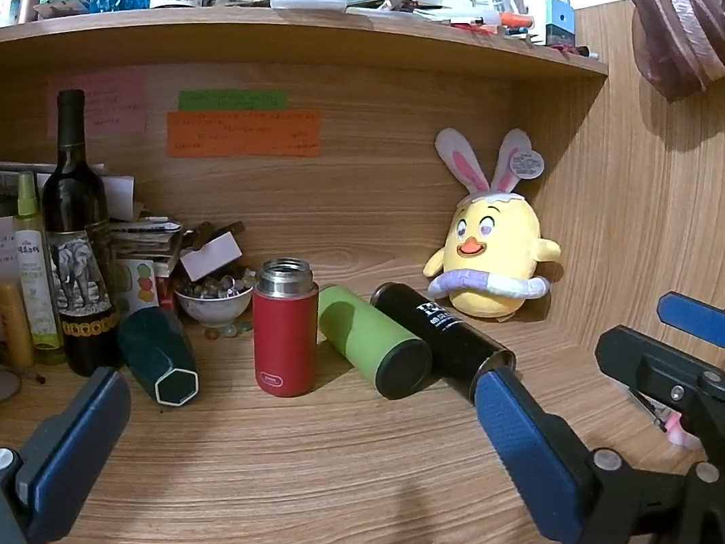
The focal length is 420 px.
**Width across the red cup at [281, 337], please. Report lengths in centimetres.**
5.9

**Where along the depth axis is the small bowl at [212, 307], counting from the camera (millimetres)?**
496

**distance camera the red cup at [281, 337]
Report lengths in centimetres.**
37.1

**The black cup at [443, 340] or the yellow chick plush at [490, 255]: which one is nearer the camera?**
black cup

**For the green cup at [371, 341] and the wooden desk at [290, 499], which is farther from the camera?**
green cup

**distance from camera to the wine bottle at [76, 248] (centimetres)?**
35.7

